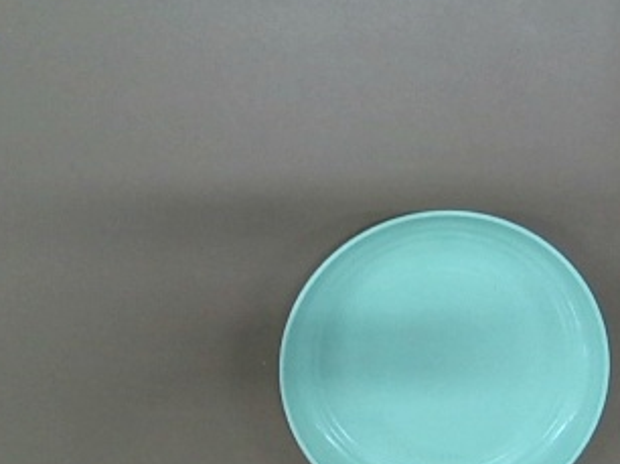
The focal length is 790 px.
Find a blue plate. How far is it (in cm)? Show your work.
Position in the image: (446, 367)
Opposite edges: (280, 367), (608, 367)
Size in pixels = 608 - 280 = 328 px
True size ≈ 19.7 cm
Depth = focal length * true size / size in pixels = 790 * 19.7 / 328 = 47.4 cm
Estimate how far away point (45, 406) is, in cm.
49.2
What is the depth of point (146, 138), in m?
0.47
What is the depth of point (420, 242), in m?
0.48
